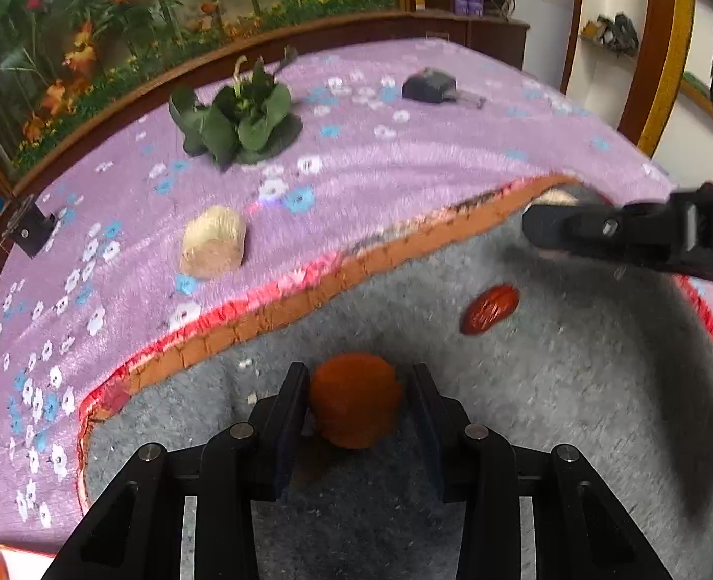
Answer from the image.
Give me the depth of the leafy green vegetable near 239,113. (in cm)
=> Approx. 24.7 cm.
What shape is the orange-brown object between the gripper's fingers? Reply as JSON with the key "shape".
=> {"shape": "round"}
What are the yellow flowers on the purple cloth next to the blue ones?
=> They're white, not yellow.
Out of the red date near 490,309 and the orange round fruit near 354,404, which one is the farther away?
=> The red date.
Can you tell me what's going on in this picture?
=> A black gripper is positioned around a round orange-brown object over a grey surface, with a reddish-brown oval item nearby and a leafy green plant and other small objects on a purple flowered cloth behind.
Give me the range from the camera to the spot near 431,87. (in cm)
=> Approx. 27.2 cm.
